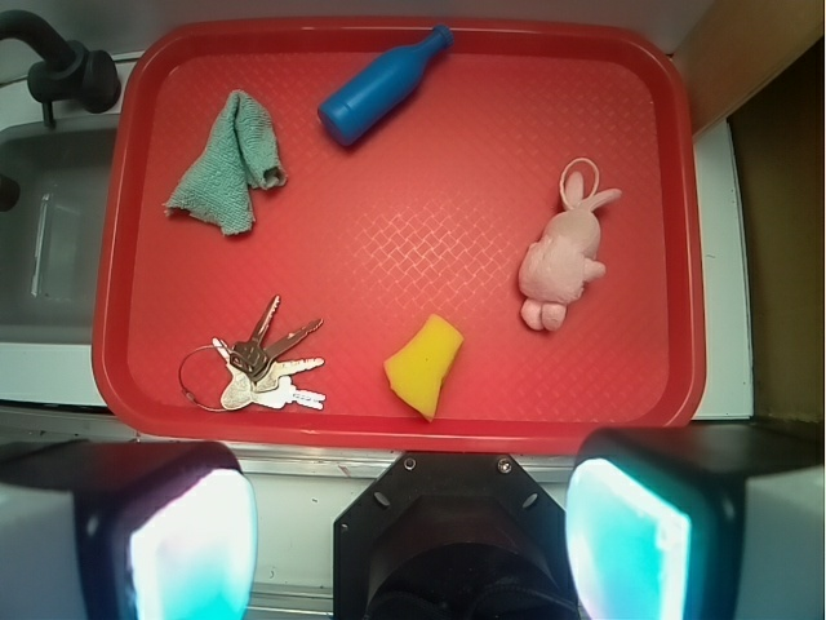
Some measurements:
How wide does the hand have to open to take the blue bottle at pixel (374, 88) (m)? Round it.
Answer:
Approximately 0.03 m.
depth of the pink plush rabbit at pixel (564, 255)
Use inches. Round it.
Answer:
Close to 11 in.
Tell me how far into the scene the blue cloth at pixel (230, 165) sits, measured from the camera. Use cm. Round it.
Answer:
Depth: 30 cm.
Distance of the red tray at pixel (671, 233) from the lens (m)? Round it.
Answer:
The camera is 0.30 m from the red tray at pixel (671, 233).
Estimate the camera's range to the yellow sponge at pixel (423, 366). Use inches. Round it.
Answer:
That's 11 in.
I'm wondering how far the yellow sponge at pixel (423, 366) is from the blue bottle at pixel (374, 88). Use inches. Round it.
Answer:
Close to 8 in.
